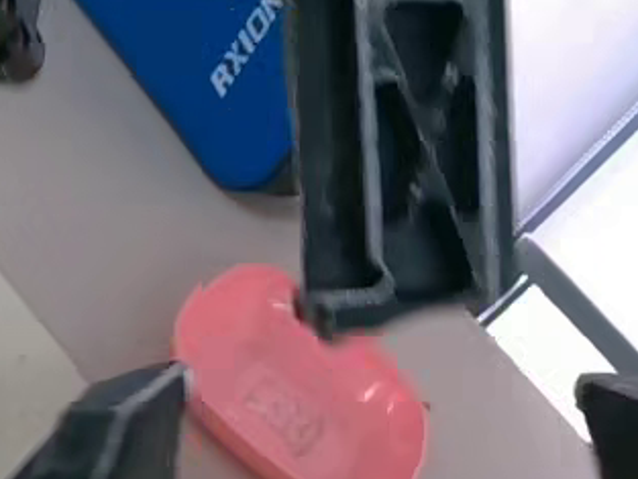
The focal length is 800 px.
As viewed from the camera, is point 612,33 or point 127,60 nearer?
point 127,60

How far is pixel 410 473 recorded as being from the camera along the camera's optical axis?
16.34 inches

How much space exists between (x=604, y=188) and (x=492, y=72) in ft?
2.65

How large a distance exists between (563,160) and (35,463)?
0.85 metres

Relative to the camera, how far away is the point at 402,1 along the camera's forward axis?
0.09m

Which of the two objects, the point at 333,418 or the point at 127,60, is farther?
the point at 127,60

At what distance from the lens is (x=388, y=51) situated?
8.9 cm

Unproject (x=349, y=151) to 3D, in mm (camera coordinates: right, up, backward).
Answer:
(3, 9, -87)

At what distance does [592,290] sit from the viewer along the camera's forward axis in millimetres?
856

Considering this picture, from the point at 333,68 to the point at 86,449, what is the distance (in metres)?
0.05

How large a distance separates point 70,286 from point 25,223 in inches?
1.67

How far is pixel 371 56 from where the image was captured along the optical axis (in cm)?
8.8

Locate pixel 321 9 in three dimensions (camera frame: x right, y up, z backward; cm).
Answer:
(0.0, 2.5, -8.9)

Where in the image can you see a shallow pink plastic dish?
(302, 400)

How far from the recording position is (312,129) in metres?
0.09

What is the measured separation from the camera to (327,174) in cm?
8.8

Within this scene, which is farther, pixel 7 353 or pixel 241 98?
pixel 241 98

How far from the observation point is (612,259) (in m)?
0.85
